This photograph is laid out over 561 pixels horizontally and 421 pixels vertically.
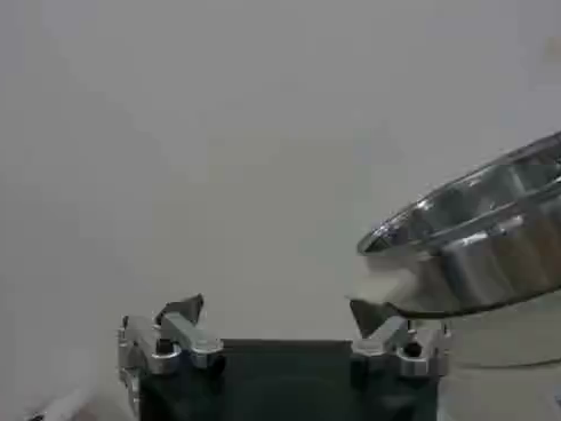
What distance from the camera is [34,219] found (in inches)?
23.18

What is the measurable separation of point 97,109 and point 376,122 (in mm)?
489

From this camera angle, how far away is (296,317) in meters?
0.67

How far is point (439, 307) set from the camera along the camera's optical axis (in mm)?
342

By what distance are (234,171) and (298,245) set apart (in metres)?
0.17

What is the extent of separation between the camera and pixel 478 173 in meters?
0.52

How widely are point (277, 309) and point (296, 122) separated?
33.2cm

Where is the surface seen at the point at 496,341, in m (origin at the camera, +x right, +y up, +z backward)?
(0.179, -0.109, -0.322)

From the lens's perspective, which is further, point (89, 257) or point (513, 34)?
point (513, 34)

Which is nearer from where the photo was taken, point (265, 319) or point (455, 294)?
point (455, 294)

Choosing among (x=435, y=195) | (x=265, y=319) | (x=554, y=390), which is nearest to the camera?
(x=554, y=390)

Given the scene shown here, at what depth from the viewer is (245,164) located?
2.146 feet

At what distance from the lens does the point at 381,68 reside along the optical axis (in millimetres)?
712

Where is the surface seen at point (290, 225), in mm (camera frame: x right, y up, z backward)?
(17, -27, -669)

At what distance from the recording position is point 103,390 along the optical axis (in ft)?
2.00

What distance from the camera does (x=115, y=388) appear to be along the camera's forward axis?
61.3 centimetres

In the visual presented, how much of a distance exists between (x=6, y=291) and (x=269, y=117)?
0.52 meters

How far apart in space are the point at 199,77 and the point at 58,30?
23.4 centimetres

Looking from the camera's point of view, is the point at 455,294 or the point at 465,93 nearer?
the point at 455,294

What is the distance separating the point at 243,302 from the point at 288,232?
0.14m

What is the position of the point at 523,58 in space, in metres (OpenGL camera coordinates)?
(0.479, 0.299, -0.767)

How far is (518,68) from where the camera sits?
765 mm

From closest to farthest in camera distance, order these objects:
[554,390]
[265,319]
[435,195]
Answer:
[554,390], [435,195], [265,319]
